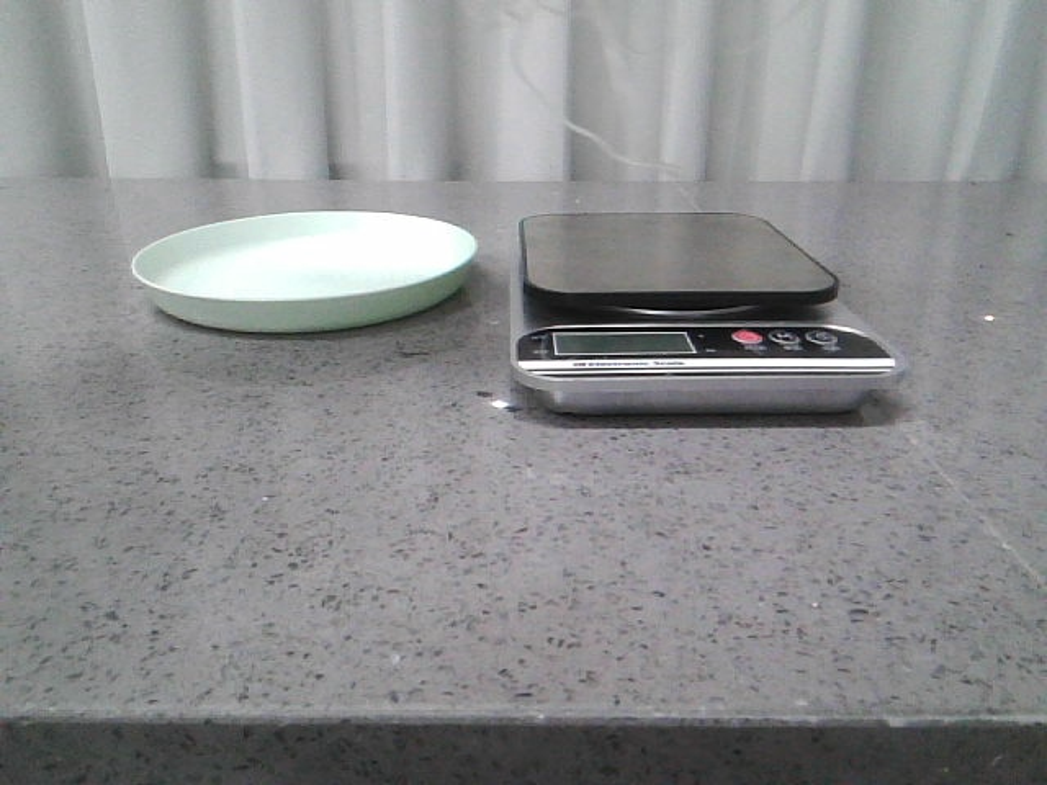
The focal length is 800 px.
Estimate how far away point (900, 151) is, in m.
0.81
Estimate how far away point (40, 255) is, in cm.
81.1
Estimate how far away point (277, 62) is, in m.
0.73
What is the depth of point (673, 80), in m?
0.73
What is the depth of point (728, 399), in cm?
29.6
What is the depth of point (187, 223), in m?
0.80
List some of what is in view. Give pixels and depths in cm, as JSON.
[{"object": "black silver kitchen scale", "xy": [653, 332], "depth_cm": 32.6}, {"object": "white pleated curtain", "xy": [529, 90], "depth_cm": 73.6}]
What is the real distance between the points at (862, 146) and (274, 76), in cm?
57.5
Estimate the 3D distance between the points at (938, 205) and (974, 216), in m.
0.04
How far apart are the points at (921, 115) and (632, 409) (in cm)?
67.6
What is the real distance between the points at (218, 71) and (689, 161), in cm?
47.3
